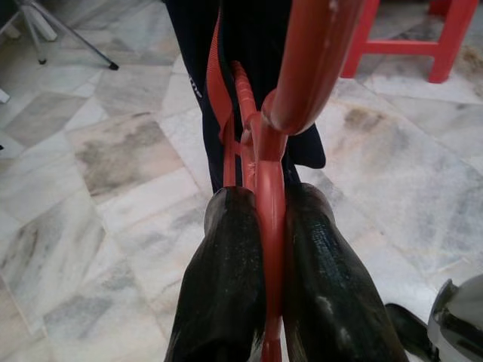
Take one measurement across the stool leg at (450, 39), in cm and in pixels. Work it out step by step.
Actual size ≈ 6.3 cm
Edge pixels: (440, 35), (460, 43)
Size in pixels = sqrt((460 - 440)^2 + (43 - 35)^2) = 22 px
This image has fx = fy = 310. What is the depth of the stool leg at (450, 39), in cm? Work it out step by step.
Distance = focal length * actual size / size in pixels = 310 * 6.3 / 22 = 88.8 cm
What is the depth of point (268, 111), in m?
0.072
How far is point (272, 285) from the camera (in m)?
0.072
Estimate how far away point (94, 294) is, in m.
0.855
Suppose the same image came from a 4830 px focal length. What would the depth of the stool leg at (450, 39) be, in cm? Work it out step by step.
Distance = focal length * actual size / size in pixels = 4830 * 6.3 / 22 = 1383.1 cm
